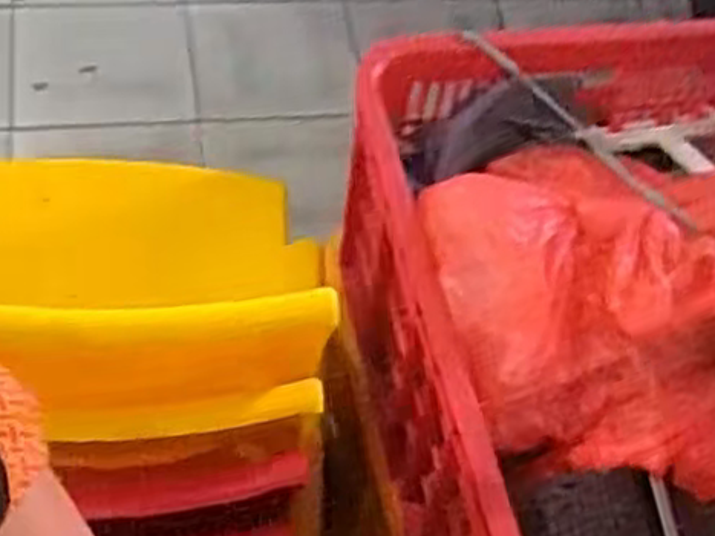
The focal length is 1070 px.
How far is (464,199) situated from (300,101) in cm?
163.3

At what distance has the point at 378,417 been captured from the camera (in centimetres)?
93.8

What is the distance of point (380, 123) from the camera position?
867 mm

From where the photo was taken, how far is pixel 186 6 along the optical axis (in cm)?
213.5

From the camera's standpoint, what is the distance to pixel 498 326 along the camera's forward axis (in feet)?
2.403

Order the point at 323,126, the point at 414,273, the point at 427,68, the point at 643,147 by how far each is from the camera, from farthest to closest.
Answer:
the point at 323,126 > the point at 643,147 > the point at 427,68 > the point at 414,273

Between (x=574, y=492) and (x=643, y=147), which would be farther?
(x=643, y=147)

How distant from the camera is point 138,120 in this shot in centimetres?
186.1

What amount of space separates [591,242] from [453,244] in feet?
0.362

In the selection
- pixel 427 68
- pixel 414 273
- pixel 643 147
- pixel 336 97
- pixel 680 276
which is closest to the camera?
pixel 680 276

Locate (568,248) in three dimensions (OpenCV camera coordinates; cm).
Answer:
(15.1, -1.4, 76.2)

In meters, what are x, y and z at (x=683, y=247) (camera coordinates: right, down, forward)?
(0.229, -0.014, 0.745)

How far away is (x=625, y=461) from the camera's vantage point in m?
0.718

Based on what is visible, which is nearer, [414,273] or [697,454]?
[697,454]

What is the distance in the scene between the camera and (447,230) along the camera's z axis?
76.9cm

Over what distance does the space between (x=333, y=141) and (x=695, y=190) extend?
1.047 metres

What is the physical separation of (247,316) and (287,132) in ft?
4.353

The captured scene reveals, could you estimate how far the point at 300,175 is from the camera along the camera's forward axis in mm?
1838

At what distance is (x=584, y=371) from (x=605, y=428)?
4.2 centimetres

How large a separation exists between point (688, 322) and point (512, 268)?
0.407ft

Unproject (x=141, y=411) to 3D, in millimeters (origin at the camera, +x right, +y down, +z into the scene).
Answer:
(-120, 79, 592)

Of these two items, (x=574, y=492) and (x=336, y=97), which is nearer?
(x=574, y=492)

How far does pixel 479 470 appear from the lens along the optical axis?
68.0cm
